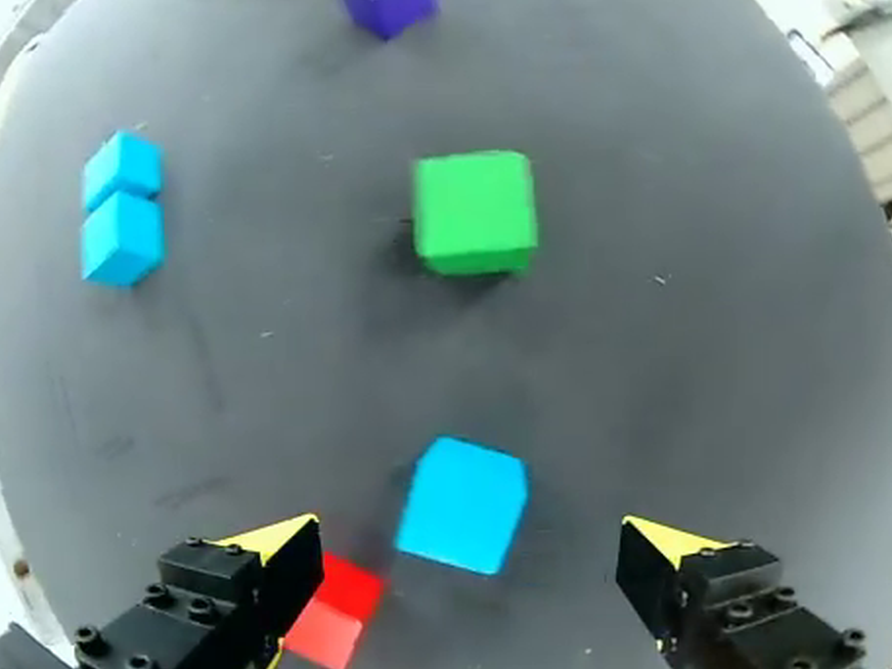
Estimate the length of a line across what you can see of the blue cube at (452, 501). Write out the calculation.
Actual size: about 3.0 cm
Edges: (411, 490), (519, 521)
Size in pixels = sqrt((519 - 411)^2 + (521 - 490)^2) = 112 px
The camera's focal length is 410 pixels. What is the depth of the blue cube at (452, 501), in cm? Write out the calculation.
Distance = focal length * actual size / size in pixels = 410 * 3.0 / 112 = 11.0 cm
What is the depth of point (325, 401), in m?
0.139
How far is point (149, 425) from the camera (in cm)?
14.8
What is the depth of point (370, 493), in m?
0.139
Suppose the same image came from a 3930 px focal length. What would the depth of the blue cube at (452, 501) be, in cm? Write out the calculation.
Distance = focal length * actual size / size in pixels = 3930 * 3.0 / 112 = 105.3 cm
